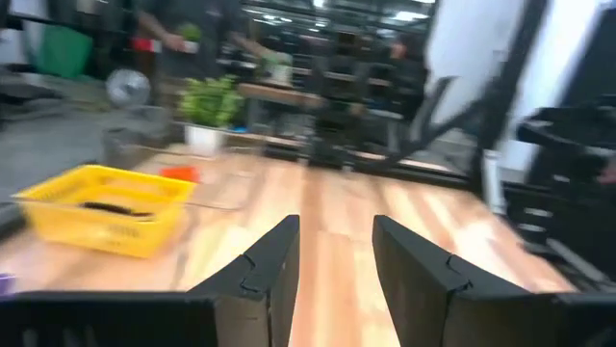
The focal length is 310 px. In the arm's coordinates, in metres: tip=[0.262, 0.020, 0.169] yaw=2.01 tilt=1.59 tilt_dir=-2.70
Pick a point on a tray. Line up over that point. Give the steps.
Tray: at (106, 229)
Spot straight below the gripper: below the image
Offset right in the image ~ -0.216 m
Offset up in the image ~ 0.196 m
Image right, in the arm's axes = (cos(yaw), sin(yaw)) = (cos(2.01), sin(2.01)) = (-0.425, 0.905)
Image up, in the arm's axes = (-sin(yaw), cos(yaw)) = (-0.905, -0.425)
Move = offset right * image right + offset up * image up = -0.216 * (-0.425, 0.905) + 0.196 * (-0.905, -0.425) = (-0.086, -0.279) m
Target = tip + move = (0.262, 0.020) + (-0.086, -0.279) = (0.176, -0.259) m
Distance to move = sqrt((-0.086)**2 + (-0.279)**2) = 0.292 m
Already lined up (within 0.02 m)? 0.292 >= 0.02, so no
